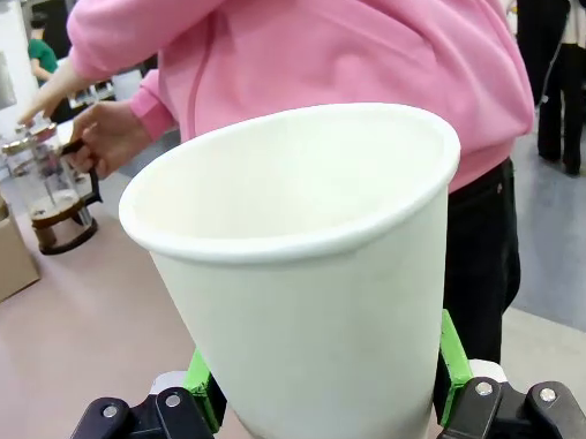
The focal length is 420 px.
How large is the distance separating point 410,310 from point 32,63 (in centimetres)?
447.1

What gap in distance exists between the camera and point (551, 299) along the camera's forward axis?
1434 millimetres

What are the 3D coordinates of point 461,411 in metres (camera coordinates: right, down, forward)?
(0.038, 0.043, 0.082)

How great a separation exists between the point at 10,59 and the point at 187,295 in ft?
20.716

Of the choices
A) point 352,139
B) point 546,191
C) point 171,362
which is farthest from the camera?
point 546,191

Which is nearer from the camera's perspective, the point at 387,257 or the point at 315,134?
the point at 387,257

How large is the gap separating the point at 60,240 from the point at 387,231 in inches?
22.72

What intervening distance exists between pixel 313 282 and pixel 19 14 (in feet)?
21.259

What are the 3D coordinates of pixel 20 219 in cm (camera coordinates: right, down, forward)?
(-53.3, -0.1, 70.2)

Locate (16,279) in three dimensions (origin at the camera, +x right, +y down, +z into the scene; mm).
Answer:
(-355, 76, 455)

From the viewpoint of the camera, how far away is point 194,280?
0.071 m

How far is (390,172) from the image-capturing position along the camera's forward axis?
112 mm

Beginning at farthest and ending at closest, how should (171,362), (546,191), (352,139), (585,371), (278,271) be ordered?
(546,191) → (585,371) → (171,362) → (352,139) → (278,271)

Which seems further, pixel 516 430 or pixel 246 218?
pixel 246 218

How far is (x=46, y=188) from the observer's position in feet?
1.615

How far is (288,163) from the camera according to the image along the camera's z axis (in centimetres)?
12.7

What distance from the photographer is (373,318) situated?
0.239 ft

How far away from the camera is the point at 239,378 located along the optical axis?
85mm

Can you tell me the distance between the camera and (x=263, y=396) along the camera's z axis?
0.281ft

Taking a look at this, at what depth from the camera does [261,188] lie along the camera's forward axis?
12.7 cm

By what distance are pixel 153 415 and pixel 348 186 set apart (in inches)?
3.28

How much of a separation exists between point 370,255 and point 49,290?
0.496 meters

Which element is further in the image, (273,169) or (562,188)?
(562,188)
